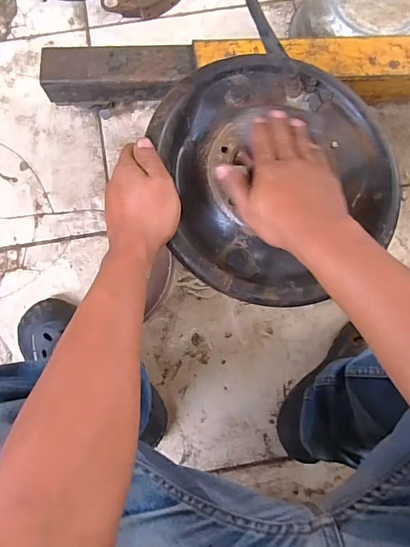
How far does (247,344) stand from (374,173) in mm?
371

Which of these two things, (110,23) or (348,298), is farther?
(110,23)

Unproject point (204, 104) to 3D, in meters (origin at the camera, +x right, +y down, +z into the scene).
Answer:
(0.000, -0.183, 0.447)

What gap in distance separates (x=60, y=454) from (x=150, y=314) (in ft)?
1.559

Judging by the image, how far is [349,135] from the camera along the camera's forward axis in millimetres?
467

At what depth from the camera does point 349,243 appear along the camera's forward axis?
336 millimetres

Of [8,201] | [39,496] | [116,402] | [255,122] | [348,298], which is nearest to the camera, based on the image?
[39,496]

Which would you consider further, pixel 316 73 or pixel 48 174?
pixel 48 174

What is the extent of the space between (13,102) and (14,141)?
3.16 inches

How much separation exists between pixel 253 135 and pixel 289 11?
1.700 ft

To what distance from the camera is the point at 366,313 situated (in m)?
0.324

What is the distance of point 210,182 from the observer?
1.422 ft

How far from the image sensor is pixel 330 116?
464 mm

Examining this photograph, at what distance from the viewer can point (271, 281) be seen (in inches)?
16.82

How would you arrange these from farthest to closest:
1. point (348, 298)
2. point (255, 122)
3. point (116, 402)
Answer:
point (255, 122)
point (348, 298)
point (116, 402)

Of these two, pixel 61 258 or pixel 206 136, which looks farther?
pixel 61 258

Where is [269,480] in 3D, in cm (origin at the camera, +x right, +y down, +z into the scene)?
(9.8, 31.7, 71.4)

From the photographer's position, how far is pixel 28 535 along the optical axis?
0.728 ft

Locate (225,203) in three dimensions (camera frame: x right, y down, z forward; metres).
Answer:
(0.021, -0.072, 0.433)

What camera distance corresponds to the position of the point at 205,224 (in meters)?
0.438

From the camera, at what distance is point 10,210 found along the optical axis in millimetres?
730

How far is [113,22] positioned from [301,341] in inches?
26.83

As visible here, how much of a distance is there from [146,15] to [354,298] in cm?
69.7
